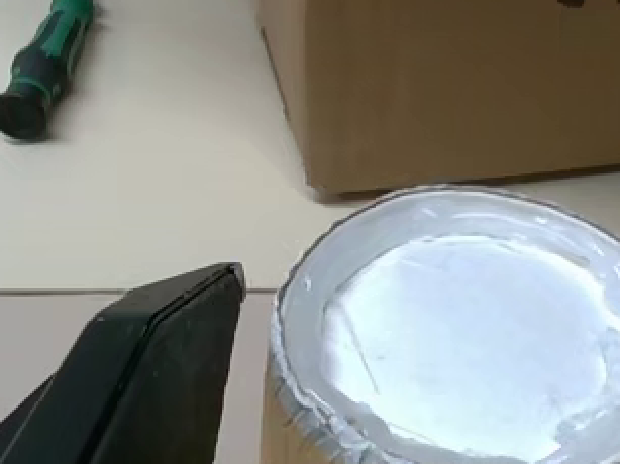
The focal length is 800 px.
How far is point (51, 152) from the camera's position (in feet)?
0.898

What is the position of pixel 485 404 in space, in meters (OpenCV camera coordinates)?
(0.019, 0.019, 0.085)

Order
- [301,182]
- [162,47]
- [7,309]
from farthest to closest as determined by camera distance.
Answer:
1. [162,47]
2. [301,182]
3. [7,309]

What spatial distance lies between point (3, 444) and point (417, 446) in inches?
1.48

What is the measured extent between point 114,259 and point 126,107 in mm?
83

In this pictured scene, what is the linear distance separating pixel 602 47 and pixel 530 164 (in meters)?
0.043

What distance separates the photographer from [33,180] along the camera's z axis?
10.30 inches

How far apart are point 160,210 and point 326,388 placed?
169 millimetres

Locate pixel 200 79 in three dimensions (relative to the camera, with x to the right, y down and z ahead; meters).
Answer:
(-0.040, -0.057, 0.310)

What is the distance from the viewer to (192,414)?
0.293ft

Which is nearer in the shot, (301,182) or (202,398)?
(202,398)

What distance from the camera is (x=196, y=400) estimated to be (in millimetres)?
91

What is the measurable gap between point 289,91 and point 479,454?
0.184m

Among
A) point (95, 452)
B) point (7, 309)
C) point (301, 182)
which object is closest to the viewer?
point (95, 452)

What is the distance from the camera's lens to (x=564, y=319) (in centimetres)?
9.6

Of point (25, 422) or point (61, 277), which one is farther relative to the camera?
point (61, 277)

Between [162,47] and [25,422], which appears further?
[162,47]

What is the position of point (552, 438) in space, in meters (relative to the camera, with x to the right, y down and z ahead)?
(0.025, 0.022, 0.080)

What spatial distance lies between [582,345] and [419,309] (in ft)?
0.068

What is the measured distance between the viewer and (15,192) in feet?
0.844

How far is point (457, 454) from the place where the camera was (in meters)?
0.079

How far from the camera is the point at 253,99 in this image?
29.8cm

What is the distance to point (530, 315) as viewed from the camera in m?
0.097
